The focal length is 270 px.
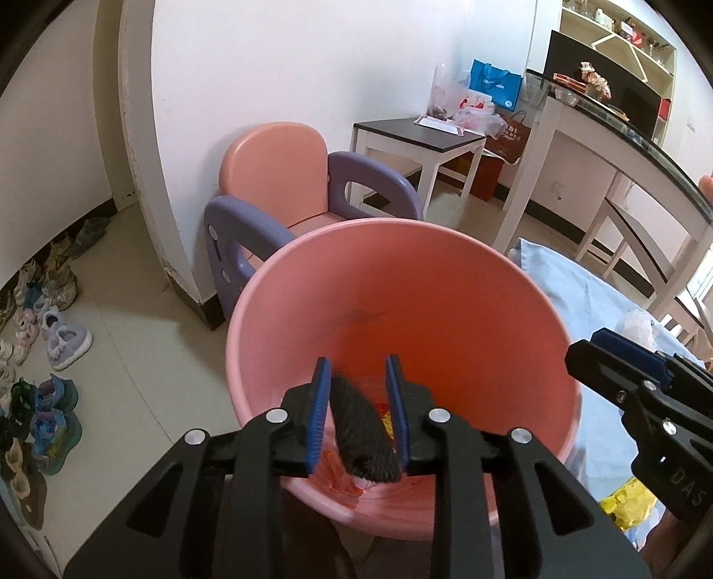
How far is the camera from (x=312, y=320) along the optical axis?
0.791 feet

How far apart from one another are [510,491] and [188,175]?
0.615 meters

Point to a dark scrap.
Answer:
[363, 434]

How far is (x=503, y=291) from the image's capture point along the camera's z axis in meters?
0.208

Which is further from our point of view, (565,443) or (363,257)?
(363,257)

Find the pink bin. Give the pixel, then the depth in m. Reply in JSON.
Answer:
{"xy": [401, 276], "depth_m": 0.253}

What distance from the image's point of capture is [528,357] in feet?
0.596

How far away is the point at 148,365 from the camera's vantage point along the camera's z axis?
1.982 feet

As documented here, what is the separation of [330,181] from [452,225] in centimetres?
82.2

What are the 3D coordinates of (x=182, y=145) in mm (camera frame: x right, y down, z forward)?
(-334, -282, 386)

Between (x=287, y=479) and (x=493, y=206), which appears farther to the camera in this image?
(x=493, y=206)

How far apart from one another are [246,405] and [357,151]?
0.936 meters

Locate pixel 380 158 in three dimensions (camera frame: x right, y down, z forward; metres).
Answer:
(0.095, -0.562, 1.036)

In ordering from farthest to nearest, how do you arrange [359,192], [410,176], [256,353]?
1. [410,176]
2. [359,192]
3. [256,353]

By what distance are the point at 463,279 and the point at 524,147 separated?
1.591 metres

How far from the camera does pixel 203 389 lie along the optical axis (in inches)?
23.63

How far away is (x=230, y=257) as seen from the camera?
1.559 feet

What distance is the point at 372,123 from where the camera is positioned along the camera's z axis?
0.834 metres

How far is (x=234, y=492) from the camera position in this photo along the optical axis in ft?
0.153
